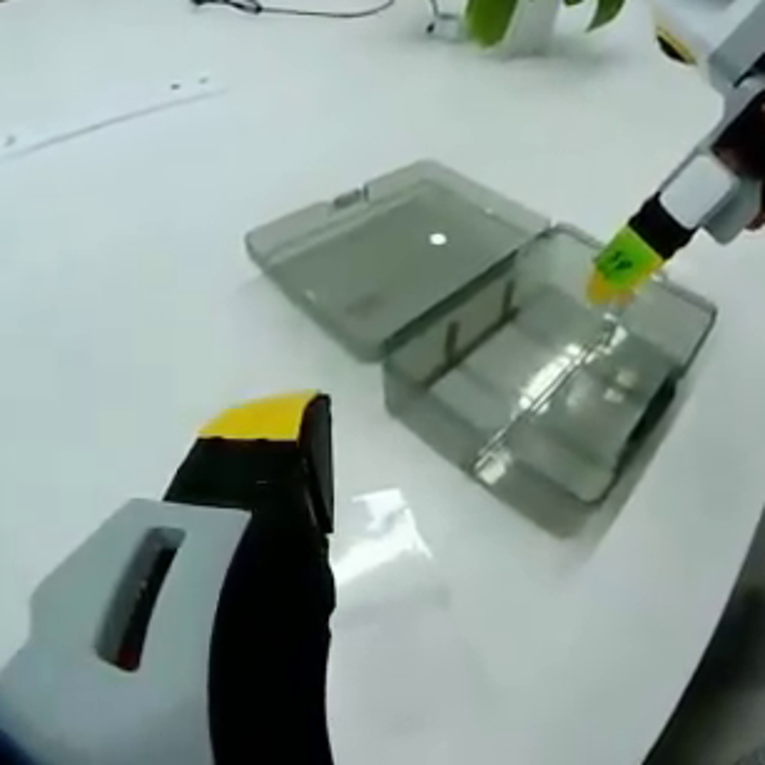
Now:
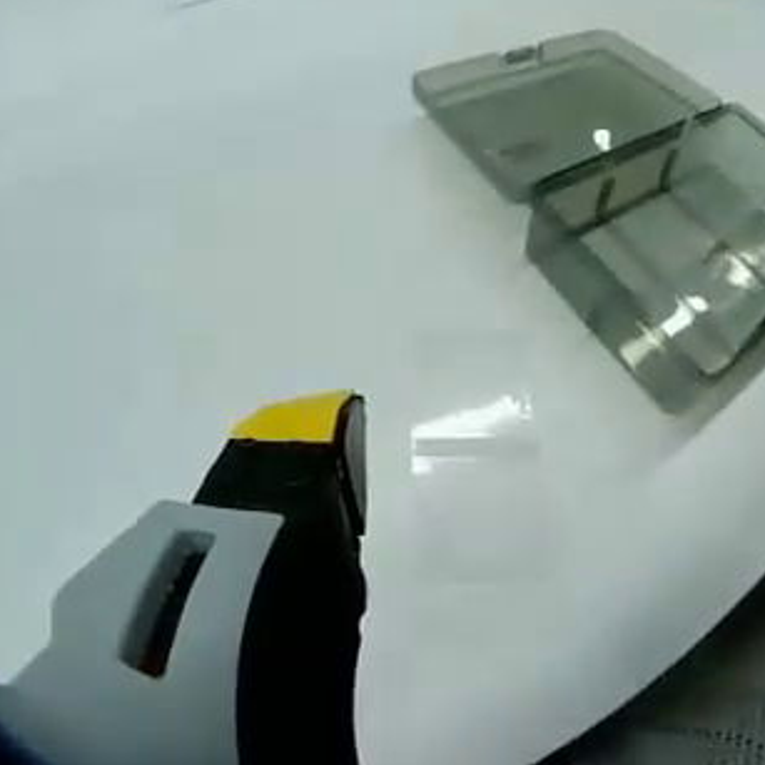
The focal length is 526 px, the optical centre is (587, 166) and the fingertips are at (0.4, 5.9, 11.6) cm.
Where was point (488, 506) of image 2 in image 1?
[417, 655]
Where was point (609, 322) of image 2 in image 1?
[482, 463]
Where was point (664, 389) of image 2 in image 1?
[551, 519]
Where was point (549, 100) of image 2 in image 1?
[382, 243]
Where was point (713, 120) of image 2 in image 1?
[545, 243]
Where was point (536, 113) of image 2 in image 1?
[371, 259]
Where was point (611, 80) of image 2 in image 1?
[441, 214]
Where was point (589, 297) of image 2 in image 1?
[456, 443]
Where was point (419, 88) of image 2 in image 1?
[252, 249]
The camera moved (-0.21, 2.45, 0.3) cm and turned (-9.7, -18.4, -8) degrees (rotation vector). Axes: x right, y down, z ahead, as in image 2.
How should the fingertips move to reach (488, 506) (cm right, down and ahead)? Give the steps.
In image 1: (417, 655)
Lens distortion: too large to triangulate
Estimated depth ≈ 16.7 cm
Right of the camera ≈ -3.7 cm
Down from the camera ≈ 12.9 cm
Offset = (right, down, depth) - fingertips = (-3.7, 12.9, 16.7) - (0.4, 5.9, 11.6) = (-4.1, 7.0, 5.1) cm
Would closing now pinch that exact spot? no
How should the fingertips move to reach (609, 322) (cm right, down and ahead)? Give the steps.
In image 1: (482, 463)
Lens distortion: too large to triangulate
Estimated depth ≈ 21.5 cm
Right of the camera ≈ 0.9 cm
Down from the camera ≈ 6.6 cm
Offset = (right, down, depth) - fingertips = (0.9, 6.6, 21.5) - (0.4, 5.9, 11.6) = (0.5, 0.7, 9.9) cm
Would closing now pinch that exact spot? no
